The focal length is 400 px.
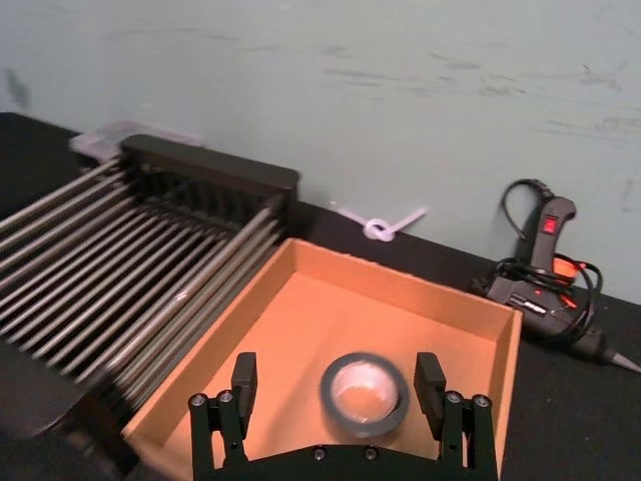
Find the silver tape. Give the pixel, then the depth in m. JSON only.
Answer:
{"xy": [366, 394], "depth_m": 0.285}

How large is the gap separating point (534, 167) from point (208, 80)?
13.86 inches

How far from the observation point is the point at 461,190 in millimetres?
369

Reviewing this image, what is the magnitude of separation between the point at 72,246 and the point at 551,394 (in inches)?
17.57

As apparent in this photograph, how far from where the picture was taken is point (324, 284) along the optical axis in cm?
37.2

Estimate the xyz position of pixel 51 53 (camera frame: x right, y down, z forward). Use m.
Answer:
(-0.399, -0.283, 0.574)

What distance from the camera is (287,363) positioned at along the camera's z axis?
307 mm

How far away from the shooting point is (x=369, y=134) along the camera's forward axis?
0.384 meters

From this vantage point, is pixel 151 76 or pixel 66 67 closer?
pixel 151 76

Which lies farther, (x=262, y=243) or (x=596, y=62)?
(x=262, y=243)

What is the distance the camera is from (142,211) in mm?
446

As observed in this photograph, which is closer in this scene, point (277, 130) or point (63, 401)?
point (63, 401)

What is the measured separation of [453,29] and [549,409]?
0.285m

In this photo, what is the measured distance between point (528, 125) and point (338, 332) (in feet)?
0.734

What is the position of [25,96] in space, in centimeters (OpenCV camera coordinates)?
(-52.1, -26.2, 68.5)

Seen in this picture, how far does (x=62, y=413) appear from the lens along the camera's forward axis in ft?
0.618

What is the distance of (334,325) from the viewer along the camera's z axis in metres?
0.335

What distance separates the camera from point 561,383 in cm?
29.0
